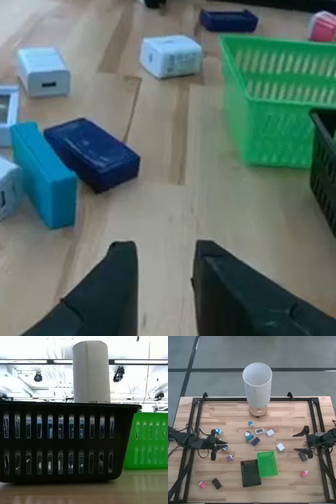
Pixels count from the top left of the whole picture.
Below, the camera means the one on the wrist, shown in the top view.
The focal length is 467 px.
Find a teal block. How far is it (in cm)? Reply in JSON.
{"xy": [42, 174], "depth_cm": 24.8}
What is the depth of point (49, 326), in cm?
6.5
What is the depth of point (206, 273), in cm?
9.1
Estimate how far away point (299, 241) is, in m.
0.268
